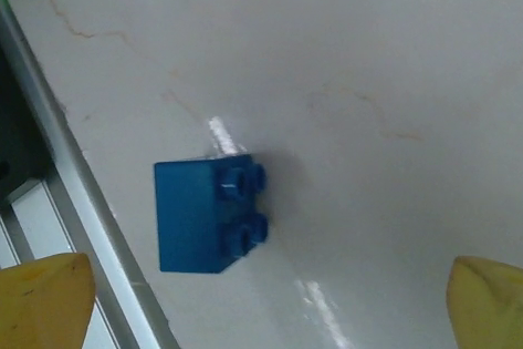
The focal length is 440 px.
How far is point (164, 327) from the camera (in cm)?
16.0
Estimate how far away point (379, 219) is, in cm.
13.4
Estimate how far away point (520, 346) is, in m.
0.07
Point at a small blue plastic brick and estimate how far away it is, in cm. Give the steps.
Pixel: (209, 223)
Opposite edges: (209, 160), (215, 273)
Span in pixels = √((215 - 209)² + (273 - 160)²) = 113 px
True span ≈ 3.1 cm
Distance = focal length × true span / span in pixels = 440 × 3.1 / 113 = 12.1 cm
